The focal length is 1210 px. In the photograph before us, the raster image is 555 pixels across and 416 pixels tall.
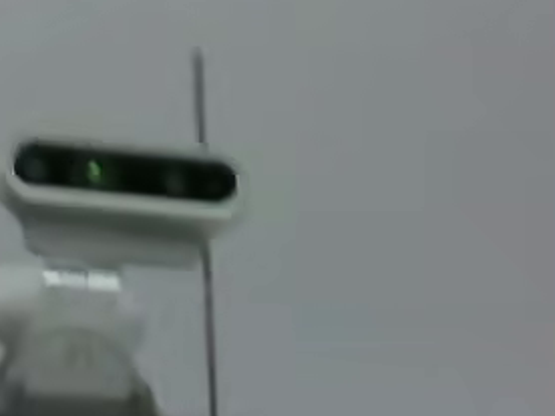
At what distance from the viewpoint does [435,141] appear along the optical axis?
86.8cm

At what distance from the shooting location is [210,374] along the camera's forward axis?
86.3 cm

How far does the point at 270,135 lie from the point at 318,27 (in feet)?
0.273

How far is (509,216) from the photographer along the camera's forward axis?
0.878 metres

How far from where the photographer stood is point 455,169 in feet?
2.859

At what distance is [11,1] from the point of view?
82.0 cm

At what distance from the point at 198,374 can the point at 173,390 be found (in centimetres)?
2.0

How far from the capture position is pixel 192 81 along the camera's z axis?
84.3 centimetres

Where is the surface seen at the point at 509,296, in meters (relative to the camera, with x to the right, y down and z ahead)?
(0.163, 0.062, 0.881)

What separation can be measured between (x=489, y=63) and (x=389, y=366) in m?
0.225

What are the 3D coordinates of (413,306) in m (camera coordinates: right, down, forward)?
(0.095, 0.069, 0.874)

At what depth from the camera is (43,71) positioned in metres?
0.828

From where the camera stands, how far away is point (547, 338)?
2.906 ft

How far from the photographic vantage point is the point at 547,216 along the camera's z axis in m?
0.881

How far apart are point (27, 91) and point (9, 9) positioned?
0.058 metres

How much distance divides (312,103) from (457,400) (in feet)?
0.764

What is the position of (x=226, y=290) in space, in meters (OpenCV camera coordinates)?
(-0.036, 0.058, 0.859)
